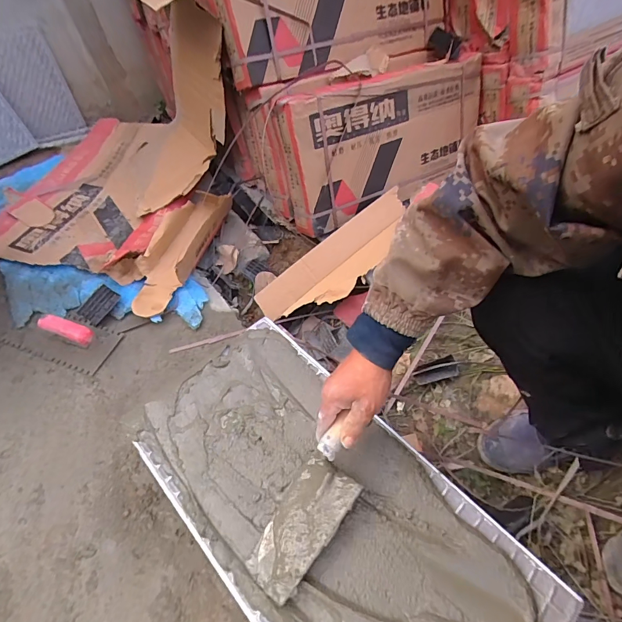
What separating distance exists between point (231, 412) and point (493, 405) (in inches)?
20.79

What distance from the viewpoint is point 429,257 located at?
40.3cm

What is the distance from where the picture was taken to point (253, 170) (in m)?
1.059

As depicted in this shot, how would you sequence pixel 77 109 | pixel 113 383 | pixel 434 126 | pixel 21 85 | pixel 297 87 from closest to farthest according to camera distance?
1. pixel 113 383
2. pixel 297 87
3. pixel 434 126
4. pixel 21 85
5. pixel 77 109

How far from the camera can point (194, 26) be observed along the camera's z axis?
859mm

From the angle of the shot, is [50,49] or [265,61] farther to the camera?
[50,49]

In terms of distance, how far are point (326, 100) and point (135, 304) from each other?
0.614 metres

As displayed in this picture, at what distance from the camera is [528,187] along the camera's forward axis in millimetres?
302

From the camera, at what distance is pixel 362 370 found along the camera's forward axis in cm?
44.3

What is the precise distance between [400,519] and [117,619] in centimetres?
42.7

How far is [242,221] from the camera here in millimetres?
1068

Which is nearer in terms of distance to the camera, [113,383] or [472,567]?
[472,567]

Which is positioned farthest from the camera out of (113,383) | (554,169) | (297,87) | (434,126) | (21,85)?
(21,85)

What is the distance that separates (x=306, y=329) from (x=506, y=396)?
1.475 ft

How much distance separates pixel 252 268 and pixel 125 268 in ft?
0.979

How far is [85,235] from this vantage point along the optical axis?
96.2 cm

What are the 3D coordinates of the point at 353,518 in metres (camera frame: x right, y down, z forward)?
(0.057, 0.275, 0.499)

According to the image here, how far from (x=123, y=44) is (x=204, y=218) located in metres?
0.728

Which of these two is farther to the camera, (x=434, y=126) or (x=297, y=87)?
(x=434, y=126)

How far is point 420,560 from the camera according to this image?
46.9cm

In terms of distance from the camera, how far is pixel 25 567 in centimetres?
57.3

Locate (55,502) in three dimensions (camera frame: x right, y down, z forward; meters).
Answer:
(-0.423, 0.317, 0.625)

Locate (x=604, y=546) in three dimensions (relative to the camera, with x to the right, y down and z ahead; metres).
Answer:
(0.464, 0.372, 0.595)
